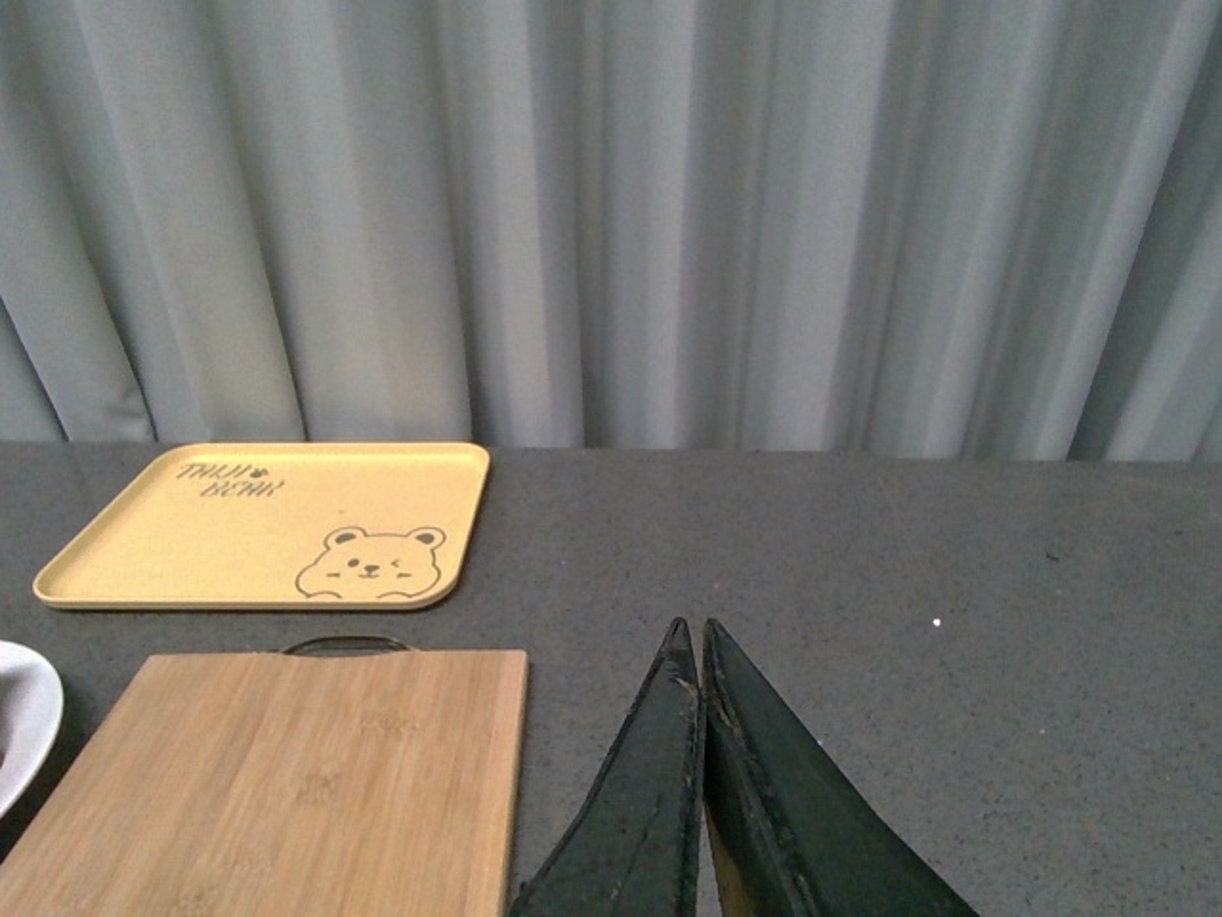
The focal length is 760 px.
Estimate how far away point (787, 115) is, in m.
0.619
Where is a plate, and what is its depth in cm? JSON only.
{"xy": [31, 692], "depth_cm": 43.7}
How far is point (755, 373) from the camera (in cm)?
74.0
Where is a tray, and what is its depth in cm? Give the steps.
Pixel: (277, 526)
Opposite edges: (86, 527), (470, 527)
Span in pixels = 470 - 86 = 384 px
Actual span ≈ 31.0 cm
Depth = focal length · actual span / span in pixels = 760 · 31.0 / 384 = 61.4 cm
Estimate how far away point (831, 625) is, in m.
0.520
